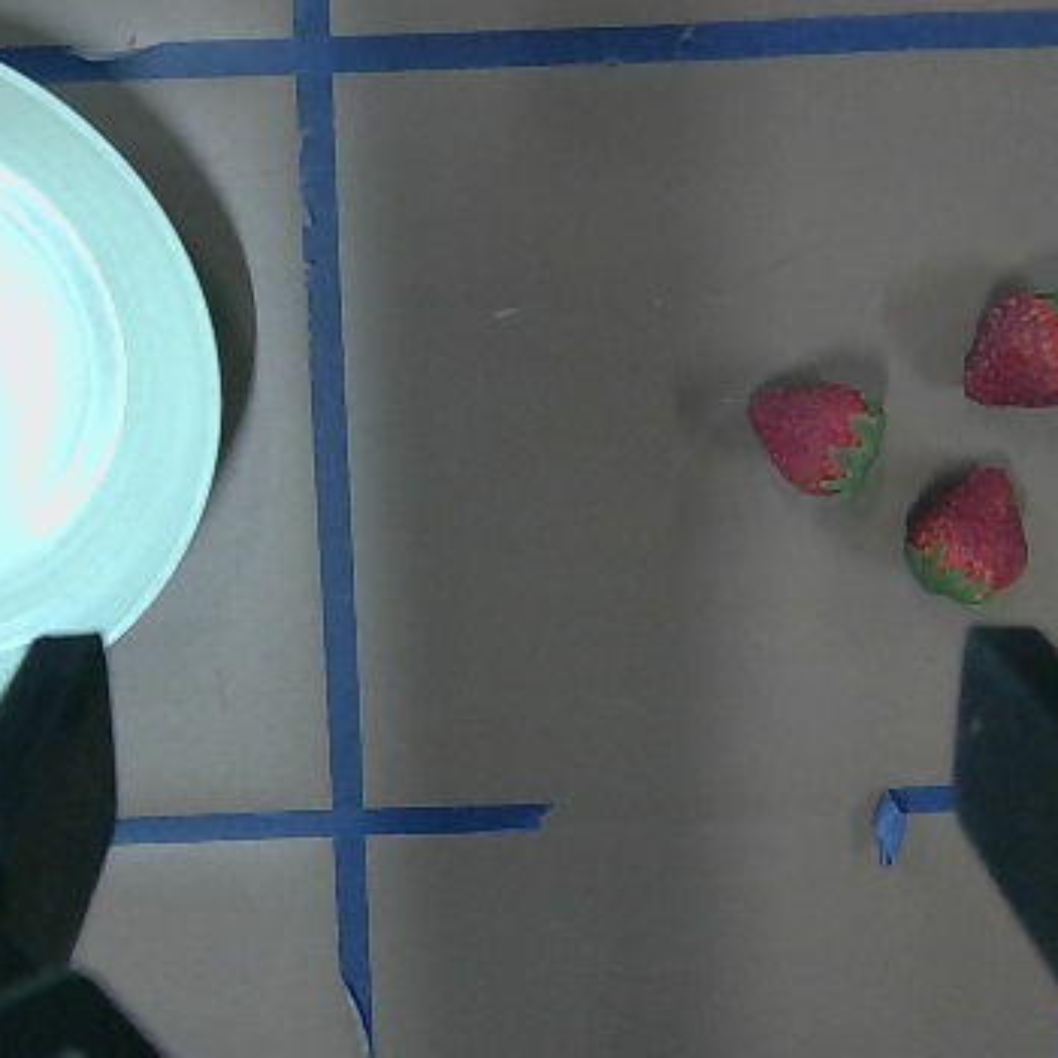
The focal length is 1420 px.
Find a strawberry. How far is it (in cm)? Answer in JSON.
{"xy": [1041, 349], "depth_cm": 37.5}
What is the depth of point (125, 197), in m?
0.370
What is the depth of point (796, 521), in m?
0.418
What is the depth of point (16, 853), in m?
0.112
